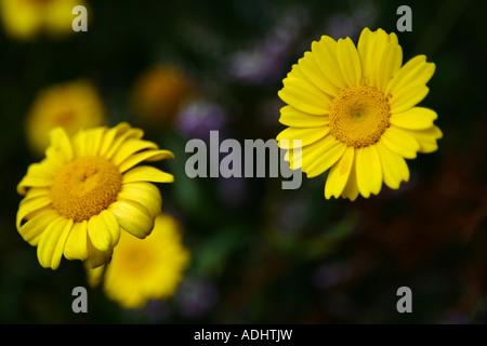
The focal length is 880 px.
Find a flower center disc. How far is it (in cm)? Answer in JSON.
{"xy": [86, 187], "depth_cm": 20.7}
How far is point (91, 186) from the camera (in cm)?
20.6
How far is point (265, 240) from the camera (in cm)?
29.8
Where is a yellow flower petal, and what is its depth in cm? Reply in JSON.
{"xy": [379, 57], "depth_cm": 19.4}
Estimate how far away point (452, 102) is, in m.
0.295
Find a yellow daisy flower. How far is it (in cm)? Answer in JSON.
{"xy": [357, 112], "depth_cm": 19.6}
